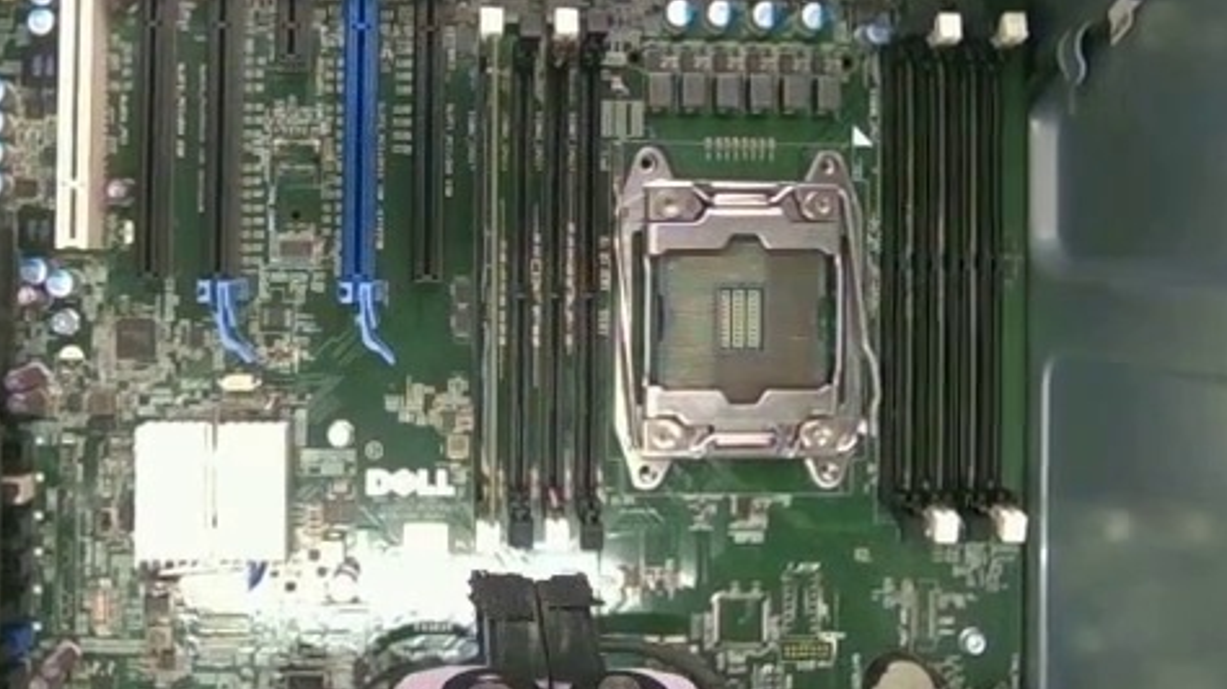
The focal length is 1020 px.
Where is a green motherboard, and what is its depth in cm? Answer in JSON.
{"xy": [358, 319], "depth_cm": 30.7}
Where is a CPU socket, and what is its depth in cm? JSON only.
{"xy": [741, 361], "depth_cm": 31.2}
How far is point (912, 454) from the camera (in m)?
0.313
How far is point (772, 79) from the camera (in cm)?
31.4
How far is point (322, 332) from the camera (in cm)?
31.0
